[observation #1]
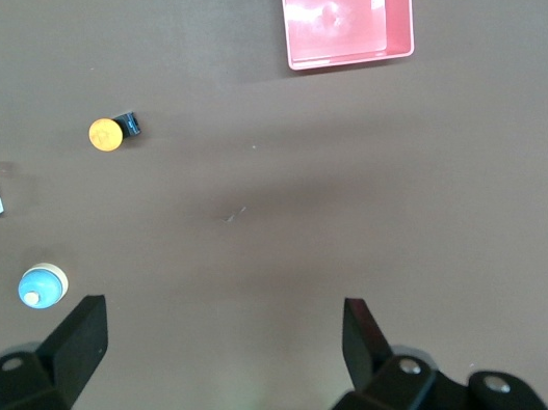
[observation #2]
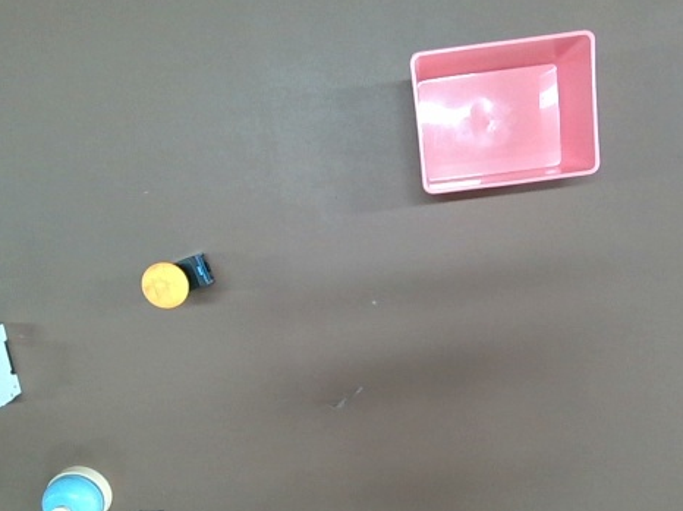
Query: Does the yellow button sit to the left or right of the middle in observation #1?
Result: left
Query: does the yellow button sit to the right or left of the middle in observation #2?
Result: left
